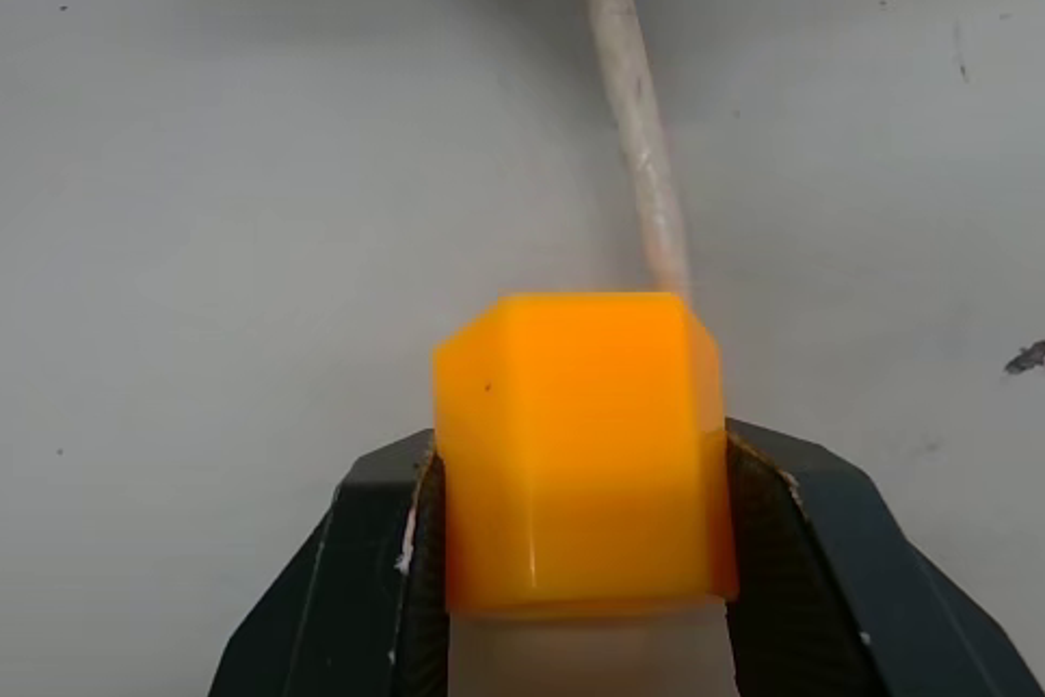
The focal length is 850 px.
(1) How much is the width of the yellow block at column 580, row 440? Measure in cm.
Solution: That'd be about 2.8cm.
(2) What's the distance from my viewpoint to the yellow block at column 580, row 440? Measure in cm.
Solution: Looks like 7.8cm.
